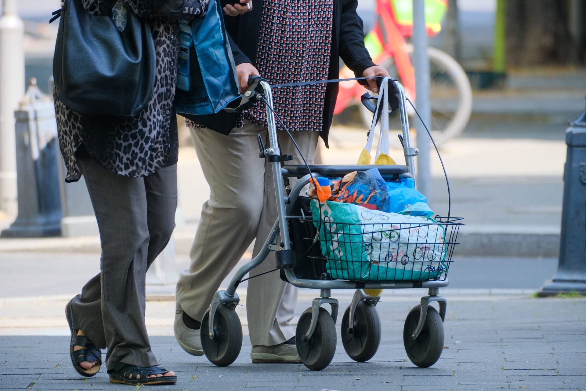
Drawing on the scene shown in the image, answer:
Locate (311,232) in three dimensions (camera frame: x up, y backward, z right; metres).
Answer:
(-0.14, -6.84, 0.07)

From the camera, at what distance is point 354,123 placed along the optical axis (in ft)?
107

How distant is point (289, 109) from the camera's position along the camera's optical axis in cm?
765

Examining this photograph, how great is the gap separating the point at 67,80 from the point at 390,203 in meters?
1.48

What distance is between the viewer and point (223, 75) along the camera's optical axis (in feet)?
21.9

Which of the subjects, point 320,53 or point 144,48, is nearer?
point 144,48

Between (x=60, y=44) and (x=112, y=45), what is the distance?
0.72 feet

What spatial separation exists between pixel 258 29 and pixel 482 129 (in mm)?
24402

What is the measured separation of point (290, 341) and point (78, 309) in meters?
1.25

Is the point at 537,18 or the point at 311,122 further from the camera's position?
the point at 537,18

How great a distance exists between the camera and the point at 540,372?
6918 mm

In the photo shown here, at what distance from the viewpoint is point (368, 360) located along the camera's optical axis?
756cm

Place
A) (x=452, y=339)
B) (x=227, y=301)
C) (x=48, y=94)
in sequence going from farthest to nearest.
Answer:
(x=48, y=94) > (x=452, y=339) > (x=227, y=301)

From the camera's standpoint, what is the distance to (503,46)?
56.3 meters

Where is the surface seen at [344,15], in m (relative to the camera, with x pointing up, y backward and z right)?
(0.81, -7.91, 0.23)

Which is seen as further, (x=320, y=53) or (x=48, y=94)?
(x=48, y=94)

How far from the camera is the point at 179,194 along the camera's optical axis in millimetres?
15555

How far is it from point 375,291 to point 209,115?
101 cm

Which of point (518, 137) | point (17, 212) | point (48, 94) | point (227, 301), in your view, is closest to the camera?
point (227, 301)

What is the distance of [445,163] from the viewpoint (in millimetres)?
23484

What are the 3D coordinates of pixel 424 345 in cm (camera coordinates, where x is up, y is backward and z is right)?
(-60, -700, 52)

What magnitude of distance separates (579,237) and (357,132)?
60.6 ft

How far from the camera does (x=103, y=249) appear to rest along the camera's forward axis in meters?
6.43
